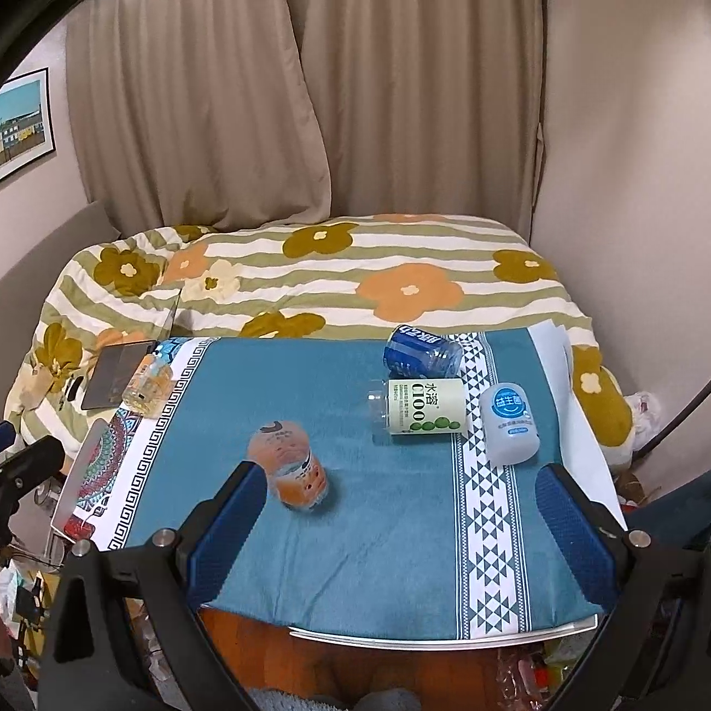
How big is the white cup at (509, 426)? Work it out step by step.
Real size ≈ 9.2 cm
Endpoints: (501, 382), (516, 464)
Apparent size = √((516 - 501)² + (464 - 382)²) = 83 px
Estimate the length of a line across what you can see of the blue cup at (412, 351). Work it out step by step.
Real size ≈ 9.8 cm
Endpoints: (383, 352), (462, 351)
Apparent size = √((462 - 383)² + (352 - 351)²) = 79 px
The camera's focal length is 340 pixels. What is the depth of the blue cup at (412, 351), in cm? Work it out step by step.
Distance from the camera = focal length · real size / apparent size = 340 · 9.8 / 79 = 42.2 cm
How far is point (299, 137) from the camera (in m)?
1.00
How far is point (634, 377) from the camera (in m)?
0.78
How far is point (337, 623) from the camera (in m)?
0.24
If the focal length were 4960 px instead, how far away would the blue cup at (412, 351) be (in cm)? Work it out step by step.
Distance from the camera = focal length · real size / apparent size = 4960 · 9.8 / 79 = 615.3 cm
